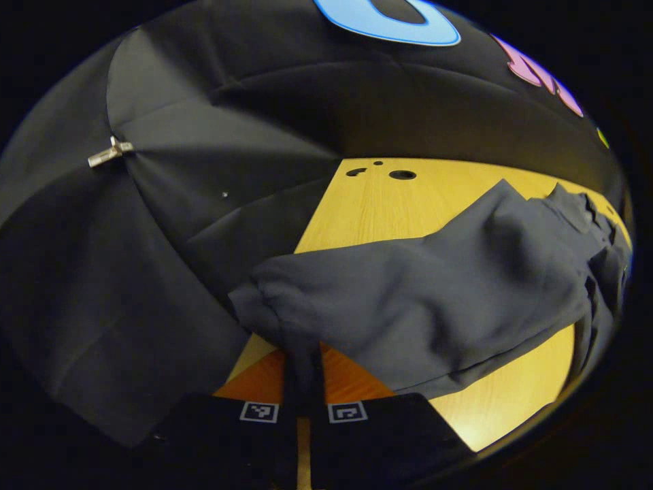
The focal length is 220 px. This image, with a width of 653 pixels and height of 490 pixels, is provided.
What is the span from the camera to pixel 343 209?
13.34 inches

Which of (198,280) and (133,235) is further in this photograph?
(198,280)

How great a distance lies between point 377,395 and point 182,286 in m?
0.49

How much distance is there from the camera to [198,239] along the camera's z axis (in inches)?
17.60

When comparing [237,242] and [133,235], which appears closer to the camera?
[133,235]

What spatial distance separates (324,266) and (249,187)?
1.200ft

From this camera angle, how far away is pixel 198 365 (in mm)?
370

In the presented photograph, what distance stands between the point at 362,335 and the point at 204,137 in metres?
0.50

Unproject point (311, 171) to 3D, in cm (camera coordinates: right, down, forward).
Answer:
(-3.4, -20.4, 50.1)

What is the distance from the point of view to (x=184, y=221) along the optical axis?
0.42 metres

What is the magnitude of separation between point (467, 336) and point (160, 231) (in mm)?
551

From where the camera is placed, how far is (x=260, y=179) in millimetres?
468

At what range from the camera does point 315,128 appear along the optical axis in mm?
424

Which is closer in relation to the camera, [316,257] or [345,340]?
[345,340]

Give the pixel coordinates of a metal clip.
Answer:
(109, 154)

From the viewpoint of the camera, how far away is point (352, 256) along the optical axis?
20.8cm

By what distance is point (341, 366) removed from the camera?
11.0 centimetres

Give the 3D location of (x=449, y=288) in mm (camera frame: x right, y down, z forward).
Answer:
(109, 43, 167)
